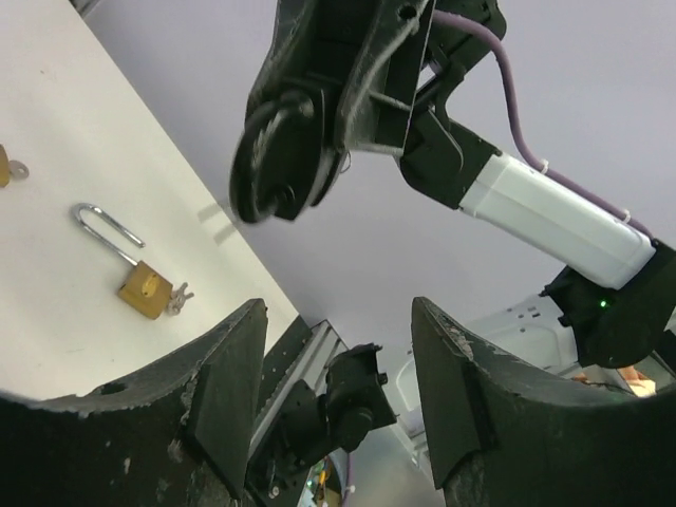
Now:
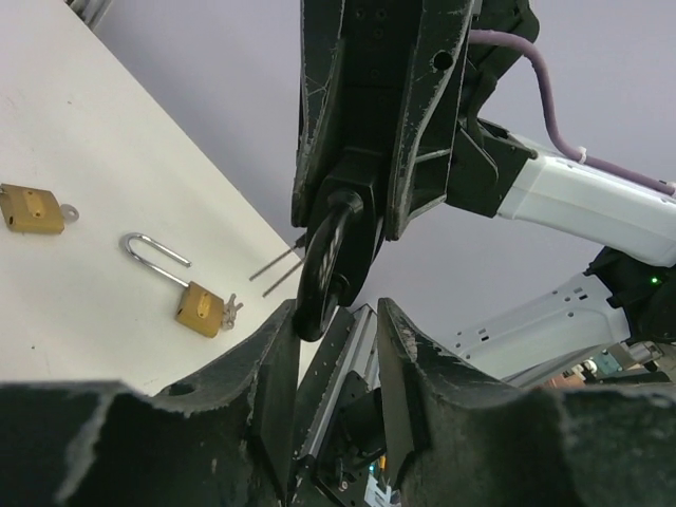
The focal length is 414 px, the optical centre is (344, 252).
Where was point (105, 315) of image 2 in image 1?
[37, 275]
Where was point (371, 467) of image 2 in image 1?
[308, 479]
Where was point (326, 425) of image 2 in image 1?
[266, 429]
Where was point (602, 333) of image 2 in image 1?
[551, 352]
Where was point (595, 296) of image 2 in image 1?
[547, 314]
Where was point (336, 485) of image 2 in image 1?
[266, 490]
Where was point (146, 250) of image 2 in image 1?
[97, 223]
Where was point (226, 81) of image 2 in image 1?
[210, 82]
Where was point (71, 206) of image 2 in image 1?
[22, 164]
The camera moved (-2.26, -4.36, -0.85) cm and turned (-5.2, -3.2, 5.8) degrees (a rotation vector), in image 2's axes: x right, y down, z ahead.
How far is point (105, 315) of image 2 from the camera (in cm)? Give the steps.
In image 1: (37, 275)
Lens distortion: small
With the camera's turn undone = (37, 275) rotated by (5.2, 3.2, -5.8) degrees = (74, 266)
Parallax in y = 266 - 315 = -49 px
Pixels from centre = 266 - 252 = 14 px
Depth = (focal length * move down - pixels from centre * move ahead) / parallax = (414 * (-4.36) - 14 * (-0.85)) / (-49) = (-1805.04 - (-11.9)) / (-49) = -1793.14 / (-49) = 36.6 cm
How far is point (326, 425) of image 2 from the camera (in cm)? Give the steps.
In image 1: (266, 429)
Lens distortion: small
With the camera's turn undone = (266, 429) rotated by (5.2, 3.2, -5.8) degrees = (308, 390)
Parallax in y = 390 - 425 = -35 px
Pixels from centre = 390 - 252 = 138 px
Depth = (focal length * move down - pixels from centre * move ahead) / parallax = (414 * (-4.36) - 138 * (-0.85)) / (-35) = (-1805.04 - (-117.3)) / (-35) = -1687.74 / (-35) = 48.2 cm
